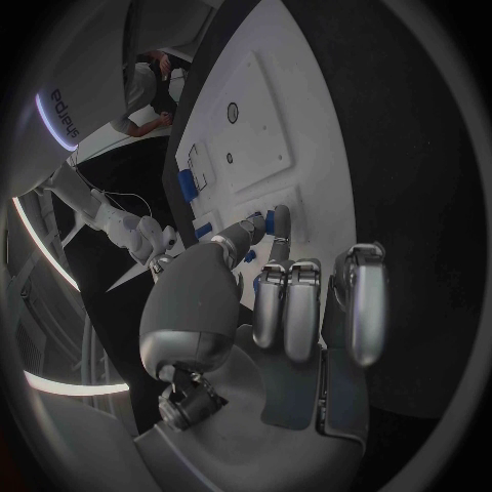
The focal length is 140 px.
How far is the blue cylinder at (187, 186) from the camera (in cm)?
28.0
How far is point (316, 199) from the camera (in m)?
0.123
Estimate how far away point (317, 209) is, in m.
0.126
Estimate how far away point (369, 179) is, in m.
0.083
